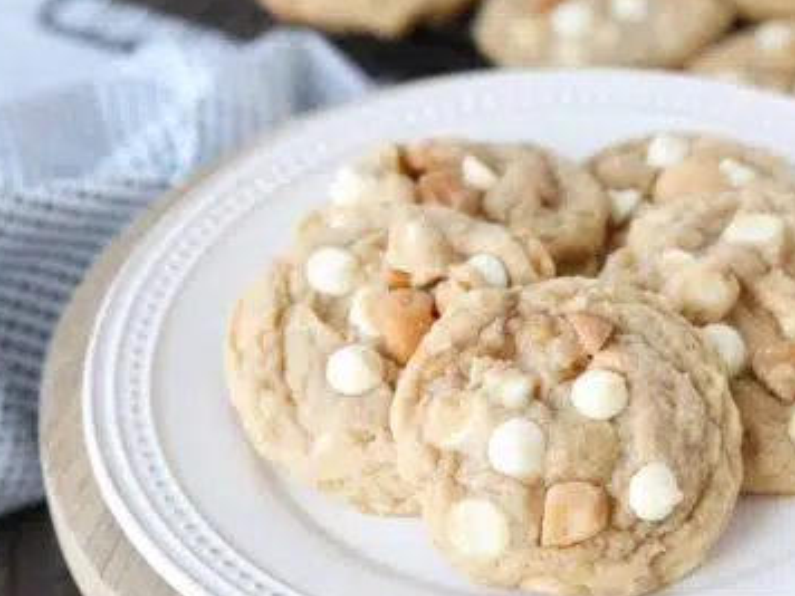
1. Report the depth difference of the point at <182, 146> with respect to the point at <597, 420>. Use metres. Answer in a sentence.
Relative to the camera, the point at <182, 146> is deeper than the point at <597, 420> by 0.229 metres.
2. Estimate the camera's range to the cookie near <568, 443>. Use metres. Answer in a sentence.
The depth of the cookie near <568, 443> is 0.670 metres.
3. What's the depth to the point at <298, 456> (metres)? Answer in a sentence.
In camera coordinates, the point at <298, 456> has a depth of 0.700 metres.
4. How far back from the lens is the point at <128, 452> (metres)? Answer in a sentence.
Relative to the camera, the point at <128, 452> sits at a depth of 0.707 metres.
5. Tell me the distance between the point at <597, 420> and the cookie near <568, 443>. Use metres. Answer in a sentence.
The point at <597, 420> and the cookie near <568, 443> sit about 0.010 metres from each other.
